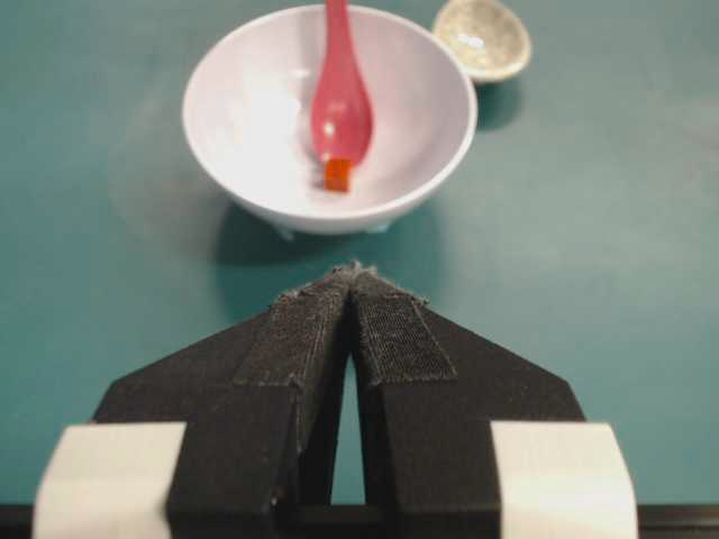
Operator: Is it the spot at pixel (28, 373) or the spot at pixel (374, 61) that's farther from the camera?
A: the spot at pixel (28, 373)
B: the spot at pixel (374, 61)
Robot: B: the spot at pixel (374, 61)
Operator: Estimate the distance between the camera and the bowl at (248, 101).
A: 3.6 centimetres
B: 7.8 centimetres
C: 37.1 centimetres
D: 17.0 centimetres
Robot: C: 37.1 centimetres
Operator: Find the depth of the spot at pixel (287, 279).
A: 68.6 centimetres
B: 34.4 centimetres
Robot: B: 34.4 centimetres
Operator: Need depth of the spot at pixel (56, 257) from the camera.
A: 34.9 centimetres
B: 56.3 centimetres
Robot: A: 34.9 centimetres
